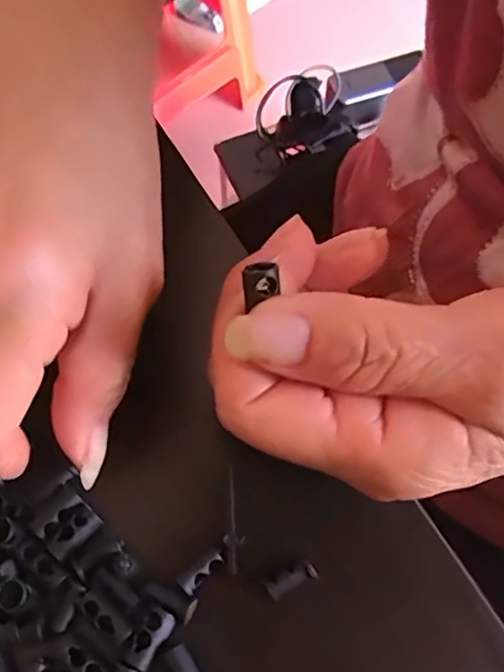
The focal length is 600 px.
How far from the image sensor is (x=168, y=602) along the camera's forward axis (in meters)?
0.171

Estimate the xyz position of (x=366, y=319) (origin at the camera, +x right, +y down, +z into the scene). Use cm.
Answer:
(2.5, -0.3, 14.1)

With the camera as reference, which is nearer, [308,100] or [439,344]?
[439,344]

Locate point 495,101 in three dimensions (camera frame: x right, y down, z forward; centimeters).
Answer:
(10.2, -9.8, 28.3)

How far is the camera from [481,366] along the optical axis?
13.8 cm

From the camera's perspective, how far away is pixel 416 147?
1.185 feet

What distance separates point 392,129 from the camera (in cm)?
38.9

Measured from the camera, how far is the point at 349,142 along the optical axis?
747 millimetres

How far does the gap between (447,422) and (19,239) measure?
4.20 inches

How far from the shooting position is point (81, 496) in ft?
0.610

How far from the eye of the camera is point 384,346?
0.139 metres

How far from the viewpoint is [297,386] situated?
153 mm

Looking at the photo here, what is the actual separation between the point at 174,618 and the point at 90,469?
51 mm

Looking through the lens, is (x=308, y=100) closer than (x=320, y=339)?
No

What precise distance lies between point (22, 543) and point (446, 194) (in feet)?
0.893

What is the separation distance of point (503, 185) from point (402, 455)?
0.684ft

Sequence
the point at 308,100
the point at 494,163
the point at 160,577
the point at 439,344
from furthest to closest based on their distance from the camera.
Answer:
the point at 308,100
the point at 494,163
the point at 160,577
the point at 439,344

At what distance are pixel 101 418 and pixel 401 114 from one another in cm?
29.2

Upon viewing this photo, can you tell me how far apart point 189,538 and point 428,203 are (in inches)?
9.16

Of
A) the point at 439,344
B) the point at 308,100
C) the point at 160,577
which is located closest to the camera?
the point at 439,344

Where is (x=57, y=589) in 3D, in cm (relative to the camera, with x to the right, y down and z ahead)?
(-5.9, 7.8, 17.1)

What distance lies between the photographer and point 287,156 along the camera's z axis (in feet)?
2.759

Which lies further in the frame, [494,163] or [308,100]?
[308,100]
